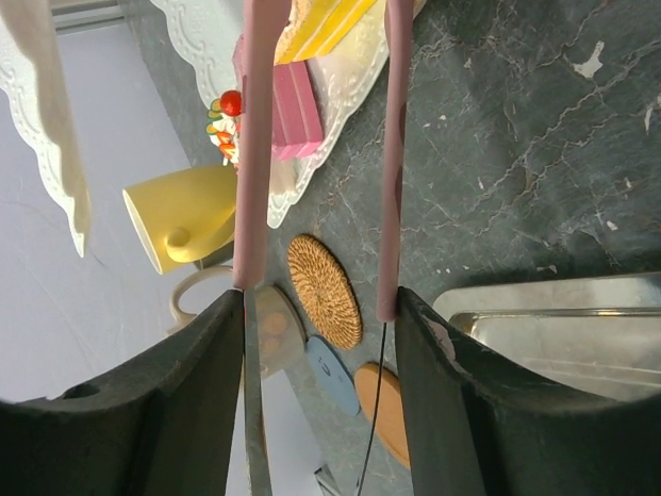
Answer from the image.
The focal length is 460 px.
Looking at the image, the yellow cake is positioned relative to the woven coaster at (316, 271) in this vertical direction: up.
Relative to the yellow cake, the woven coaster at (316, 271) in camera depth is farther.
